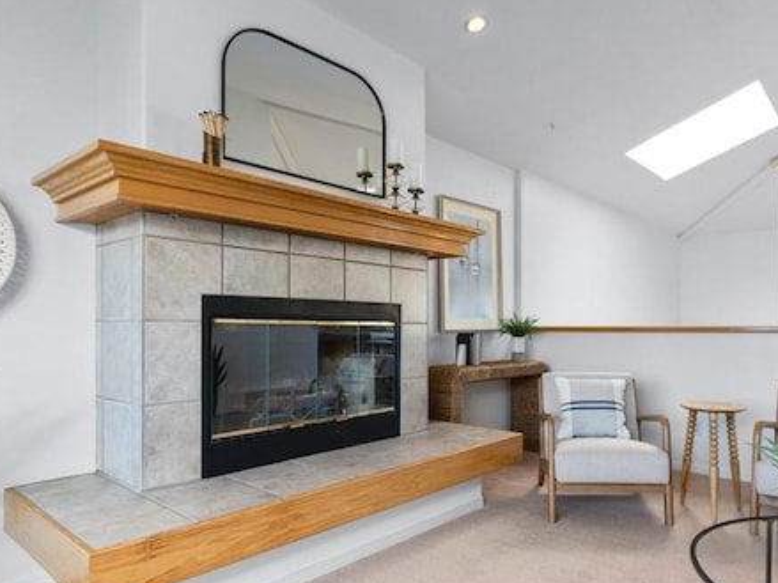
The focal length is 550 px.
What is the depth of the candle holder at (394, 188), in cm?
292.0
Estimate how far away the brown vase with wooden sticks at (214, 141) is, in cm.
223.2
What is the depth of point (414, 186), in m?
3.14
